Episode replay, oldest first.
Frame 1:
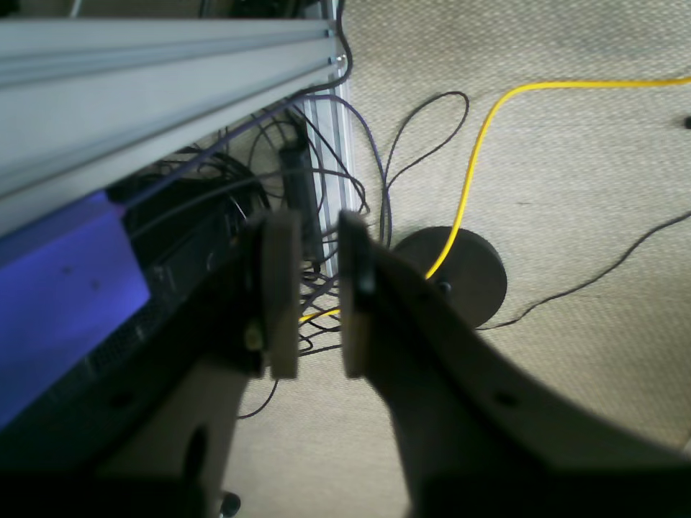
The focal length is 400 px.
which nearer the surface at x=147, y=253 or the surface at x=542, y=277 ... The surface at x=147, y=253
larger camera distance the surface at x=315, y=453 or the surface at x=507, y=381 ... The surface at x=315, y=453
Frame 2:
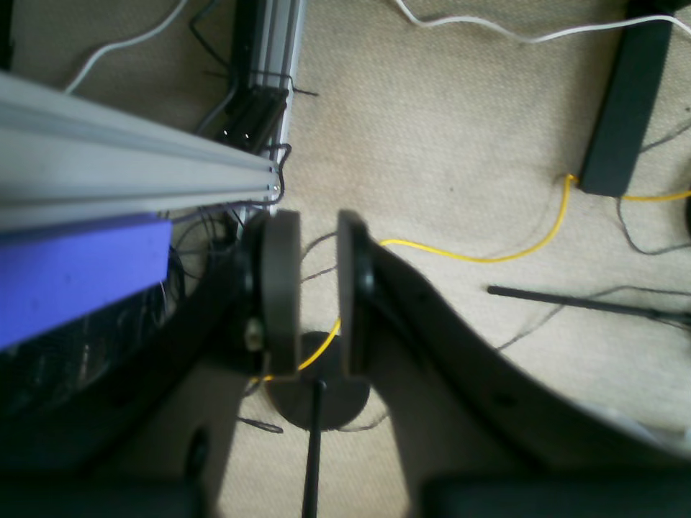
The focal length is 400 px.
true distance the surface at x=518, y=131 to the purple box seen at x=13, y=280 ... 77.6 cm
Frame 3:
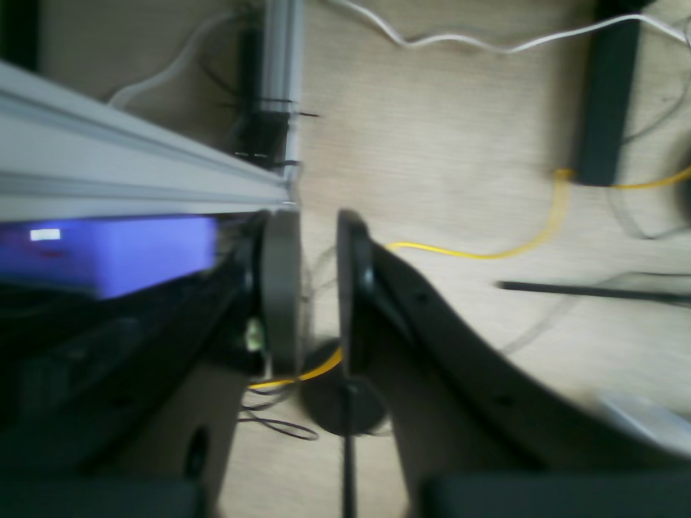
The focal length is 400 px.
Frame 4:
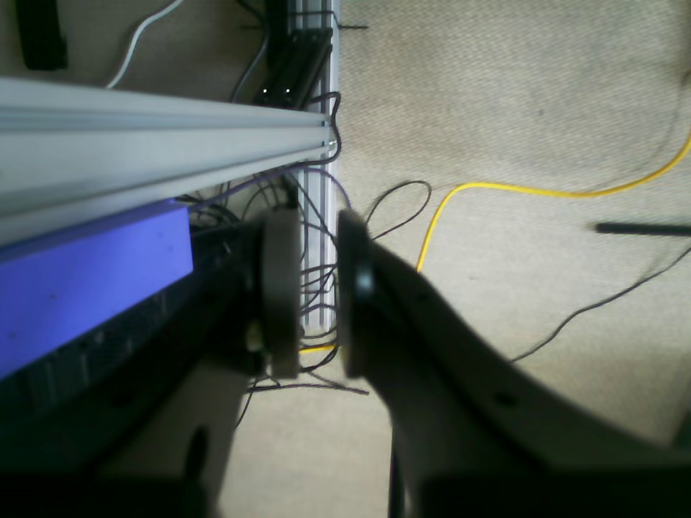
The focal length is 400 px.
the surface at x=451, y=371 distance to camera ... 6.4 cm
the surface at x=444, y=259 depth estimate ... 72.4 cm
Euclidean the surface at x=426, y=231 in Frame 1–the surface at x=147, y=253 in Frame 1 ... 42.7 cm
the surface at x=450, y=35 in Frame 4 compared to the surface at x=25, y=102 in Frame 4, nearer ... The surface at x=25, y=102 in Frame 4
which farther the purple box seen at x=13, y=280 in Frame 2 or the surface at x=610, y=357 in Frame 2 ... The surface at x=610, y=357 in Frame 2
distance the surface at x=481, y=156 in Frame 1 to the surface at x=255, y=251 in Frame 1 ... 57.0 cm
